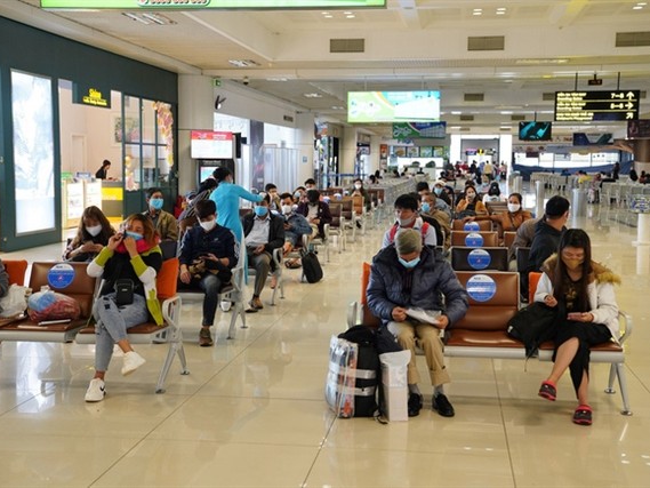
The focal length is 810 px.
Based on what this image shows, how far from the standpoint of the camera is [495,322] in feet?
19.4

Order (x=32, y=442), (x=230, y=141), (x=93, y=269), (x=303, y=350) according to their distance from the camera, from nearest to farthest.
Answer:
(x=32, y=442)
(x=93, y=269)
(x=303, y=350)
(x=230, y=141)

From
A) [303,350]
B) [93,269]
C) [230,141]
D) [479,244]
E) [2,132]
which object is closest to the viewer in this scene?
[93,269]

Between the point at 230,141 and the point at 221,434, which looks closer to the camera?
the point at 221,434

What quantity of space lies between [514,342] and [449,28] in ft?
44.9

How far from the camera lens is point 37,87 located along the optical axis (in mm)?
15278

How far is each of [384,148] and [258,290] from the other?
57.9 m

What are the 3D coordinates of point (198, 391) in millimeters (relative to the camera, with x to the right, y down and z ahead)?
(-917, 1066, 5818)

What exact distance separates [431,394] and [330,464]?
1.55m

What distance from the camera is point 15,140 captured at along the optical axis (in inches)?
578

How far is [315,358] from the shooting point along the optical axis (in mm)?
6886

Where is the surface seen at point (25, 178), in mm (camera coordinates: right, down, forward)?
(-5614, -1221, 15074)

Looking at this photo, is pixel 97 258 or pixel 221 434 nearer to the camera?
pixel 221 434

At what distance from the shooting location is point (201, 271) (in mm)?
7489

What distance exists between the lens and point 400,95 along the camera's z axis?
22.4m

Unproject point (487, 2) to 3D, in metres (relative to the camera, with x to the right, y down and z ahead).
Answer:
(2.88, -4.28, 14.32)

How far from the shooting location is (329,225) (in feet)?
46.9

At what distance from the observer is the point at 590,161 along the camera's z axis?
72090 mm

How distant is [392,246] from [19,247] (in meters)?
10.9

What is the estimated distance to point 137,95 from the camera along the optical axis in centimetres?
1917

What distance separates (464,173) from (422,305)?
153 feet

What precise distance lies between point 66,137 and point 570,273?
2016 cm
